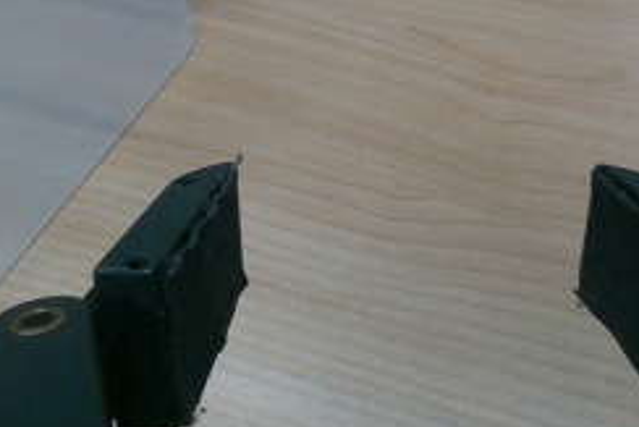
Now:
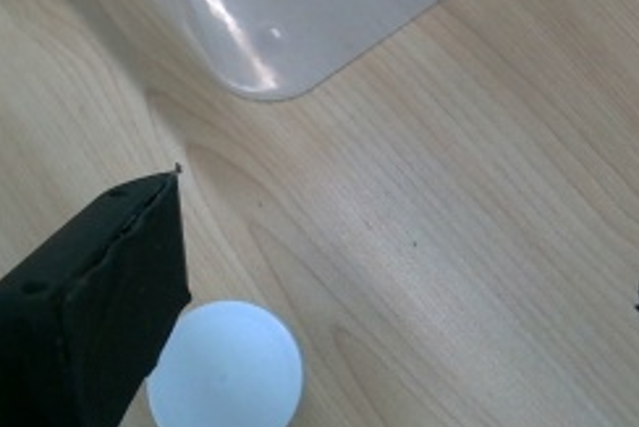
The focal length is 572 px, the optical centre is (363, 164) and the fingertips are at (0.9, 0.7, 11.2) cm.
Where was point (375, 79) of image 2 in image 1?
[77, 233]
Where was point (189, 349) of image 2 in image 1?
out of view
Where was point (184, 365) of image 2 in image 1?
out of view
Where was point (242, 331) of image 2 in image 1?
out of view
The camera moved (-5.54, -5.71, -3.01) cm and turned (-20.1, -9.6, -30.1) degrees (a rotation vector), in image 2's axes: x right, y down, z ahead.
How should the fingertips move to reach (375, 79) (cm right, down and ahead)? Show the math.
Match in image 1: (77, 233)
Lens distortion: small
Corrected for the turn = (77, 233) rotated by (20.1, 9.6, 30.1) degrees = (228, -89)
Parallax in y = -89 − 79 = -168 px
Pixels from centre = -89 − 164 = -253 px
Depth = (focal length × move down − pixels from centre × move ahead) / parallax = (572 × (-5.71) − (-253) × (-3.01)) / (-168) = (-3266.12 − 761.53) / (-168) = -4027.65 / (-168) = 24.0 cm
Right of the camera = (x − centre x) × depth / focal length = (375 − 363) × 24.0 / 572 = 0.5 cm
Down from the camera = (y − centre y) × depth / focal length = (79 − 164) × 24.0 / 572 = -3.6 cm
Offset = (right, down, depth) − fingertips = (0.5, -3.6, 24.0) − (0.9, 0.7, 11.2) = (-0.4, -4.3, 12.8) cm
Is that point where the fingertips would close? no
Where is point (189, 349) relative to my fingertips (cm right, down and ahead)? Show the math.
Match in image 1: out of view, so can't triangulate
Estimated depth ≈ 15.2 cm
Right of the camera = (x − centre x) × depth / focal length = (189 − 363) × 15.2 / 572 = -4.6 cm
Down from the camera = (y − centre y) × depth / focal length = (349 − 164) × 15.2 / 572 = 4.9 cm
Offset = (right, down, depth) − fingertips = (-4.6, 4.9, 15.2) − (0.9, 0.7, 11.2) = (-5.5, 4.2, 4.0) cm
Is that point where the fingertips would close? no
